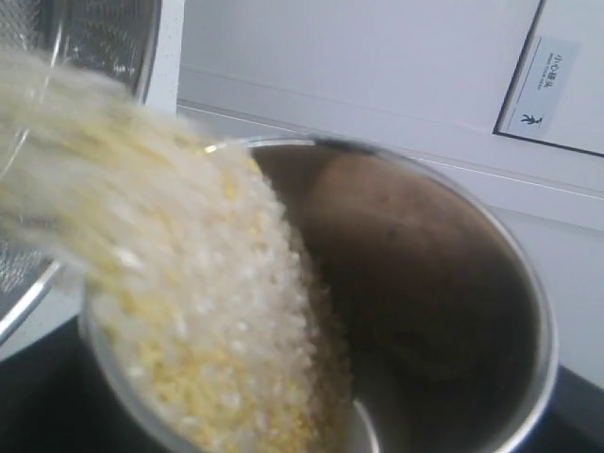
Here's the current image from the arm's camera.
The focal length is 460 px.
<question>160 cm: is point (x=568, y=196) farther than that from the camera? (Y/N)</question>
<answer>N</answer>
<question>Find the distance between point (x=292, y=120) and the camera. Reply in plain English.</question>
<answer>Around 80.9 cm.</answer>
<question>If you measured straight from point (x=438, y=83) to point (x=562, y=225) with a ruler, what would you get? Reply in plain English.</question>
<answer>I'd say 32.9 cm.</answer>
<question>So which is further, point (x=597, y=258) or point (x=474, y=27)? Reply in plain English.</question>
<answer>Point (x=597, y=258) is further away.</answer>
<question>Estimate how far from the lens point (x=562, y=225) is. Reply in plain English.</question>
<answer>Around 80.7 cm.</answer>
